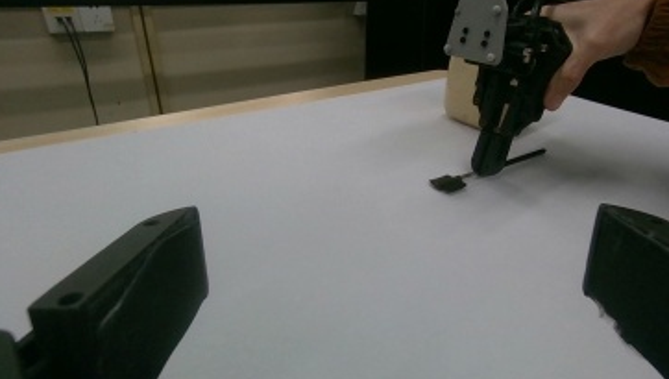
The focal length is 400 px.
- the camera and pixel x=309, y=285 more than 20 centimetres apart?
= Yes.
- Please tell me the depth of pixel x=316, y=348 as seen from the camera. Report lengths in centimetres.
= 20.7
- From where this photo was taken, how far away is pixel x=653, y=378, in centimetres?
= 19.3
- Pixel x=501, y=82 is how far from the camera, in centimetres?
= 34.6
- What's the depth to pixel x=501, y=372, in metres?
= 0.196
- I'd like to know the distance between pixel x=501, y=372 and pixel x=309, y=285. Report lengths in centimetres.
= 11.6
